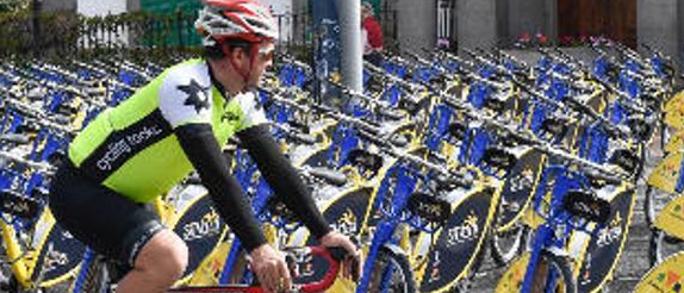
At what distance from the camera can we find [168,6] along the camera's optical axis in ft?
131

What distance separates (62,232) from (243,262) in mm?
1474

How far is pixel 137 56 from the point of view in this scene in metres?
33.2

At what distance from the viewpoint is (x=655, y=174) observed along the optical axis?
12.9 metres

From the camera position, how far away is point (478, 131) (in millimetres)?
13412

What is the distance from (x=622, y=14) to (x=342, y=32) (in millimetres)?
16868

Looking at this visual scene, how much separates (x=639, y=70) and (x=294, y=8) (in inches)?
739

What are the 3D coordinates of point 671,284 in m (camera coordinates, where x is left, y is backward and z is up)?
(-1.32, -8.94, -0.55)

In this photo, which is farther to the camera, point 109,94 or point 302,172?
point 109,94

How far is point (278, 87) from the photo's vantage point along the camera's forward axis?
16.6 metres

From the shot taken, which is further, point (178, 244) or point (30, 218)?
point (30, 218)

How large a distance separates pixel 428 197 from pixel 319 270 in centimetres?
59

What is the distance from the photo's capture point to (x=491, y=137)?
1349 centimetres

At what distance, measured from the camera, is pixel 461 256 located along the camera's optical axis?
10418mm

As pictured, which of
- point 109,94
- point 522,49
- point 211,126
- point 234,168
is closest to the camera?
point 211,126

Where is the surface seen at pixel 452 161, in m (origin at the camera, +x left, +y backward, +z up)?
(-0.55, -11.16, -0.07)

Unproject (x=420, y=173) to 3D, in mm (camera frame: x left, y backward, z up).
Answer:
(-360, -10345, -124)

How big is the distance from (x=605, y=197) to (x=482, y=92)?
8138mm

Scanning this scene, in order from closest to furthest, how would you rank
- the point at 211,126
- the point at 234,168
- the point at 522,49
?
the point at 211,126 → the point at 234,168 → the point at 522,49

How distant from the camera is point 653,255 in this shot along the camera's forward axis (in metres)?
11.8

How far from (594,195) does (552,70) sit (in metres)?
8.73

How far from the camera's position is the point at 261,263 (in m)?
6.29

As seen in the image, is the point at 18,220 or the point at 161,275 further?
the point at 18,220
